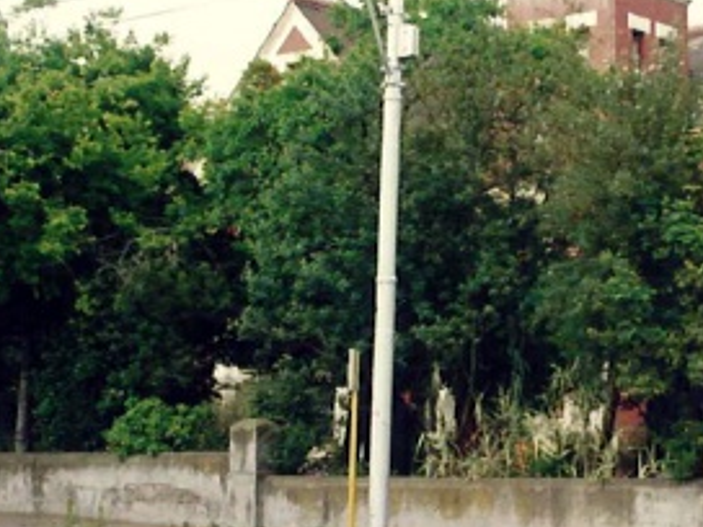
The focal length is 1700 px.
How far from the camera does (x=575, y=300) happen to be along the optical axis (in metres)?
20.8

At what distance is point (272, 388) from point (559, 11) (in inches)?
980

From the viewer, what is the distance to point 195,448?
2712 centimetres

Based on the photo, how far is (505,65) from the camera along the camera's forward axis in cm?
2386

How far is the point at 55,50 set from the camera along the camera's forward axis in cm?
2966

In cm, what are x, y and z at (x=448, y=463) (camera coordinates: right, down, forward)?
(134, 278, 2360)

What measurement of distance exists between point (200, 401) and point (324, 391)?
13.6 feet

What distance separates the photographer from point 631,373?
20.7 metres

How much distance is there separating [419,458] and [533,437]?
8.10ft

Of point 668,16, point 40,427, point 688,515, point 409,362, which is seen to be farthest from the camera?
point 668,16

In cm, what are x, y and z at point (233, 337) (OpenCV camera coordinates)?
(-194, 123, 2872)

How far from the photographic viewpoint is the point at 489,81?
77.2ft

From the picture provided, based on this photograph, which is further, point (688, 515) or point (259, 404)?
point (259, 404)

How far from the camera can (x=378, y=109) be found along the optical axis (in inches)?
949

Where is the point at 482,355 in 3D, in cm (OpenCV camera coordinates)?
(186, 131, 2422)

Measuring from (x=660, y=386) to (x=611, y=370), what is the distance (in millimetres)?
1305

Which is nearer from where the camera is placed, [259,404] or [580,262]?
[580,262]

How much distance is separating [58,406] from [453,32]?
9372 millimetres

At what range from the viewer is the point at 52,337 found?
2966 cm

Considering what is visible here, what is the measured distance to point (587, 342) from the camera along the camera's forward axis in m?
21.0

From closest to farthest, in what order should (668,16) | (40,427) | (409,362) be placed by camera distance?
(409,362) → (40,427) → (668,16)

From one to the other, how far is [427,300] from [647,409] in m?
3.69

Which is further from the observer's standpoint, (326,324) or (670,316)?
(326,324)
